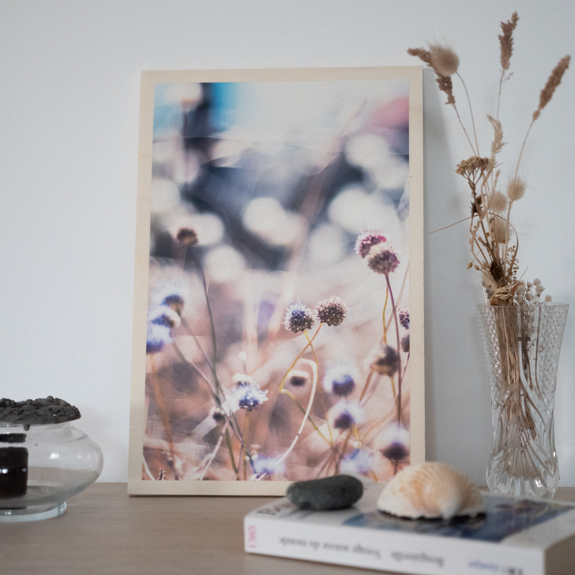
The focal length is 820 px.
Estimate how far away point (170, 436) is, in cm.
81.5
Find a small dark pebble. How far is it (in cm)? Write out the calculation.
Pixel: (325, 493)
Endpoints: (287, 496), (363, 489)
Apparent size = √((363 - 287)² + (496 - 489)²) = 76 px
Physical size ≈ 5.9 cm
Distance from the camera = focal length × physical size / apparent size = 820 × 5.9 / 76 = 63.7 cm
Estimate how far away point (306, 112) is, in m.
0.840
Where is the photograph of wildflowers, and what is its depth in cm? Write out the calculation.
Pixel: (277, 282)
Endpoints: (268, 480), (286, 83)
Apparent size = √((286 - 268)² + (480 - 83)²) = 397 px
Physical size ≈ 40.0 cm
Distance from the camera = focal length × physical size / apparent size = 820 × 40.0 / 397 = 82.6 cm
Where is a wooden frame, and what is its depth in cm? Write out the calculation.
Pixel: (145, 244)
Endpoints: (200, 494), (332, 69)
Apparent size = √((332 - 200)² + (494 - 69)²) = 445 px
Physical size ≈ 44.9 cm
Distance from the camera = focal length × physical size / apparent size = 820 × 44.9 / 445 = 82.7 cm
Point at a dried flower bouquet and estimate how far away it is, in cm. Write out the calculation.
Pixel: (508, 295)
Endpoints: (501, 22), (532, 491)
Apparent size = √((532 - 501)² + (491 - 22)²) = 470 px
Physical size ≈ 43.4 cm
Distance from the camera = focal length × physical size / apparent size = 820 × 43.4 / 470 = 75.7 cm
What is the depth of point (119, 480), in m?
0.854
